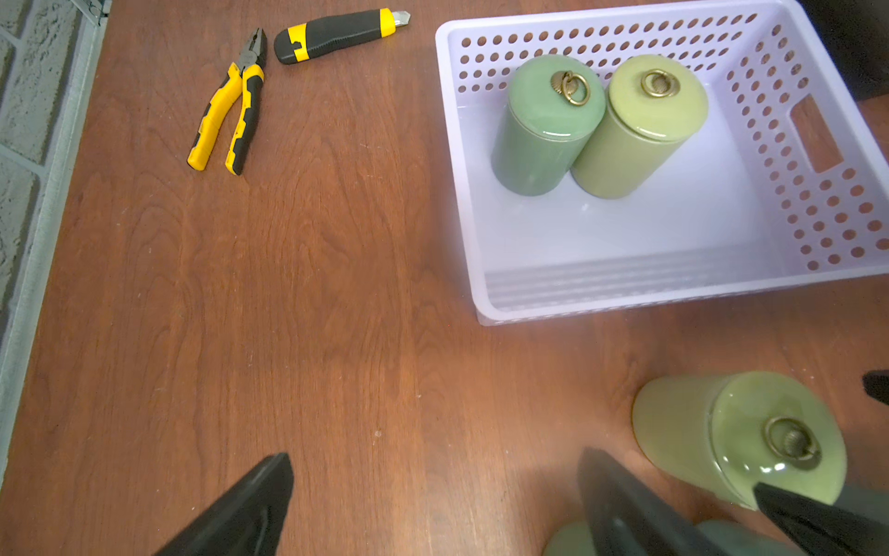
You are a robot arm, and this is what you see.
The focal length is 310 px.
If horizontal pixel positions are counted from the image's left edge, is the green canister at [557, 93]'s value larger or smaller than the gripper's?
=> larger
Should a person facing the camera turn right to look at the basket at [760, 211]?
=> no
